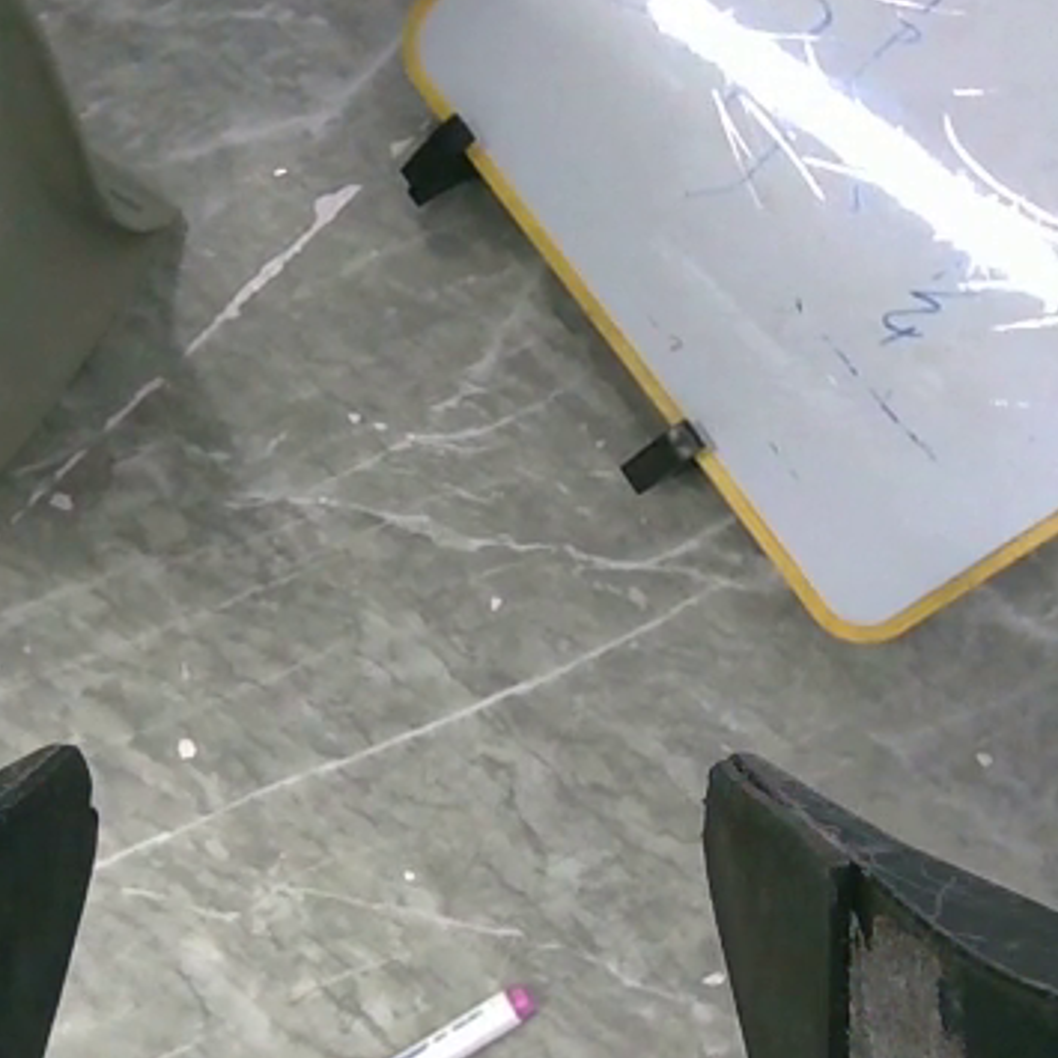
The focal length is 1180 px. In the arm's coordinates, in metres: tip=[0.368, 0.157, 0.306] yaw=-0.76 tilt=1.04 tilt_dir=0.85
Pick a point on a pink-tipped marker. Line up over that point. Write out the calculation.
Pink-tipped marker: at (502, 1011)
Where the gripper would land: (483, 794)
Offset right in the picture ≈ 0.007 m
Offset up in the picture ≈ -0.077 m
Picture right, in the arm's axes = (cos(yaw), sin(yaw)) = (cos(-0.76), sin(-0.76)) = (0.725, -0.689)
Picture up, in the arm's axes = (-sin(yaw), cos(yaw)) = (0.689, 0.725)
Move = offset right × picture right + offset up × picture up = 0.007 × (0.725, -0.689) + (-0.077) × (0.689, 0.725) = (-0.048, -0.061) m
Goal = tip + move = (0.368, 0.157) + (-0.048, -0.061) = (0.320, 0.096) m
Length of the move = √((-0.048)² + (-0.061)²) = 0.078 m
Lined up before the move (within 0.02 m)? 0.078 ≥ 0.02, so no
